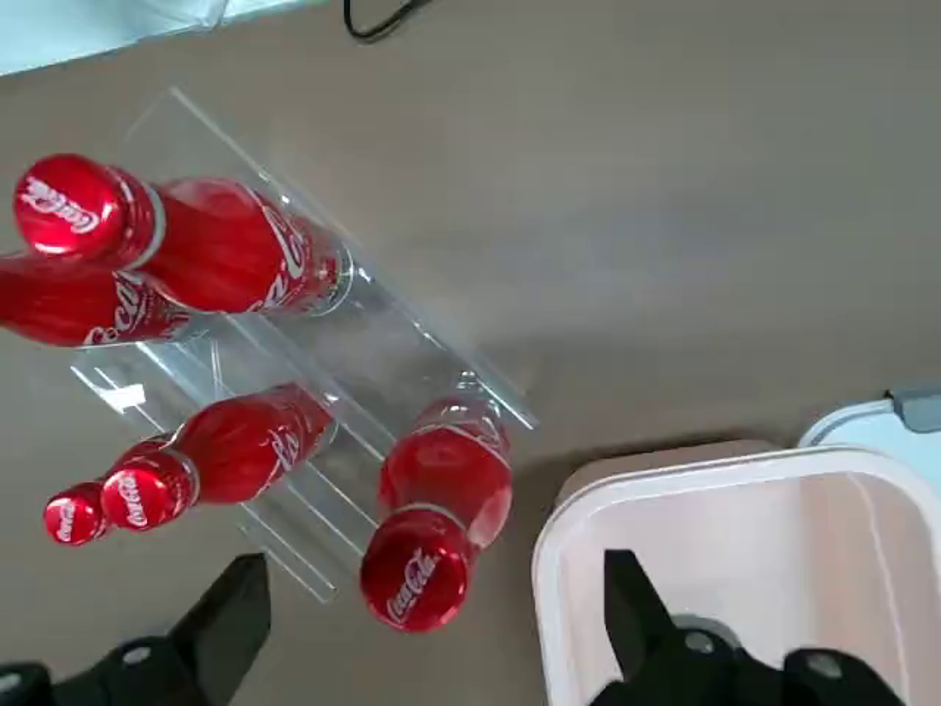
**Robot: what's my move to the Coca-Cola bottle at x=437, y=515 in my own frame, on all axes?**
1 millimetre left / 11 millimetres up / 0 millimetres forward.

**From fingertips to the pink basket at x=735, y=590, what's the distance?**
407 millimetres.

